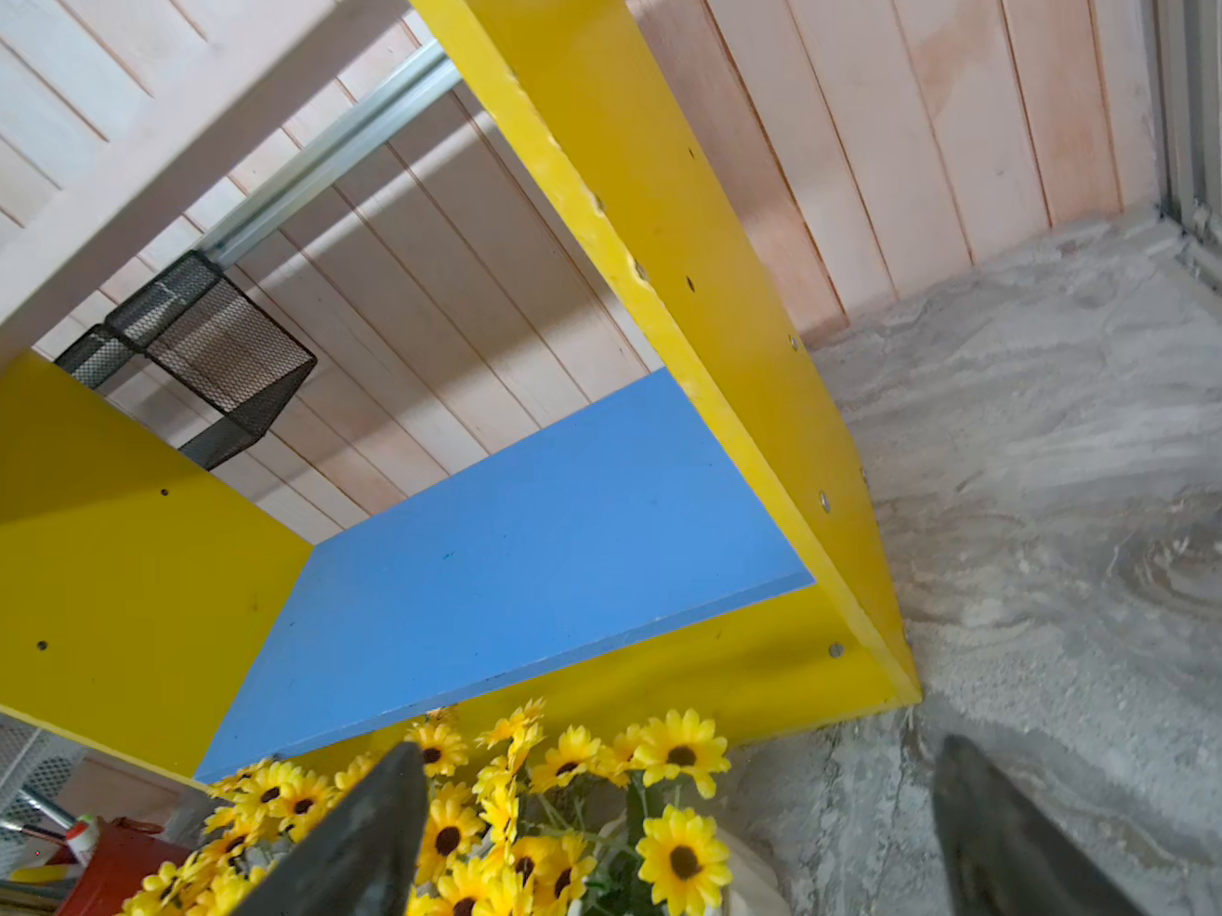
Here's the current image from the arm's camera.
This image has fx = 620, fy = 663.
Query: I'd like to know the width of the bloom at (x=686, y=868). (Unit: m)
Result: The bloom at (x=686, y=868): about 0.032m.
